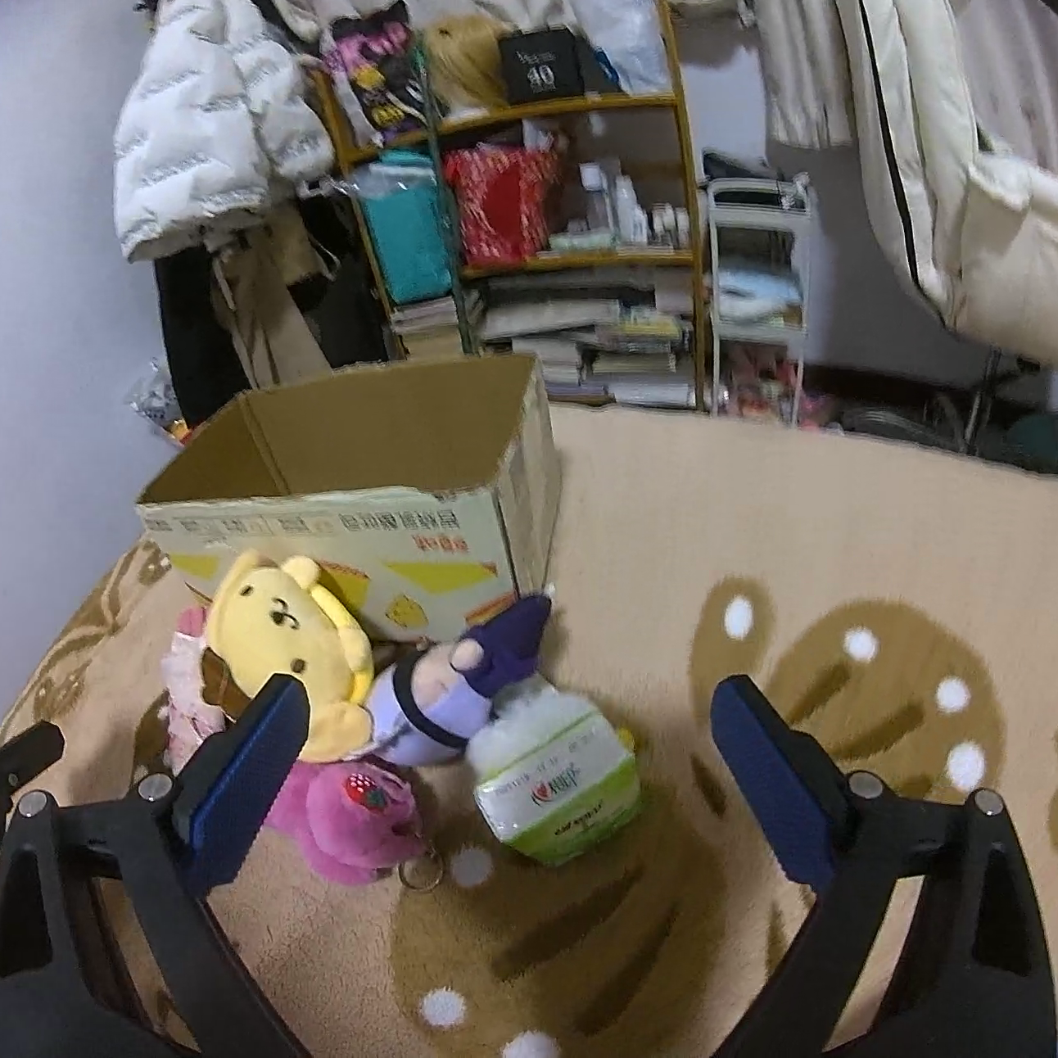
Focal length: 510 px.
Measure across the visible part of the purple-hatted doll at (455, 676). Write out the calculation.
True size ~ 4.2 cm
Opposite edges: (439, 644), (481, 727)
Size in pixels = sqrt((481 - 439)**2 + (727 - 644)**2) = 93 px
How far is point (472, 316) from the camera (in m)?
0.991
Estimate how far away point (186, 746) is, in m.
0.239
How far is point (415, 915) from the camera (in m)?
0.183
